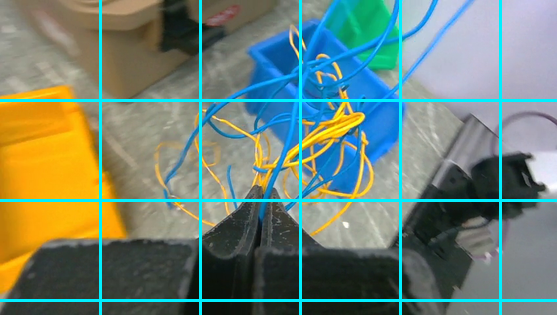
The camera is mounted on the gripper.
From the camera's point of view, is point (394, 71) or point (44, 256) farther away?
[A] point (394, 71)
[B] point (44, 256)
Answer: [A] point (394, 71)
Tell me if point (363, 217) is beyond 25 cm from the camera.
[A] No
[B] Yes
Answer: [B] Yes
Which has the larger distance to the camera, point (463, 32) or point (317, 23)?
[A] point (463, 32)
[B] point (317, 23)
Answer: [A] point (463, 32)
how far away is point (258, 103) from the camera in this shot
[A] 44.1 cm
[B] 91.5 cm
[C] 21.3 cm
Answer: [A] 44.1 cm
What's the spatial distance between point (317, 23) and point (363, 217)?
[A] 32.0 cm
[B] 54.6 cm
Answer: [A] 32.0 cm
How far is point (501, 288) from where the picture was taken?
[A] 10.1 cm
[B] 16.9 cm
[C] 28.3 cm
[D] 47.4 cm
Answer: [D] 47.4 cm
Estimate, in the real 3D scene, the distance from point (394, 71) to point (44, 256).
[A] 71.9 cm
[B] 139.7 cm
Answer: [A] 71.9 cm
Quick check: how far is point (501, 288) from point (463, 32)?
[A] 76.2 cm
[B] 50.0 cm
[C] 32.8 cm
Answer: [B] 50.0 cm
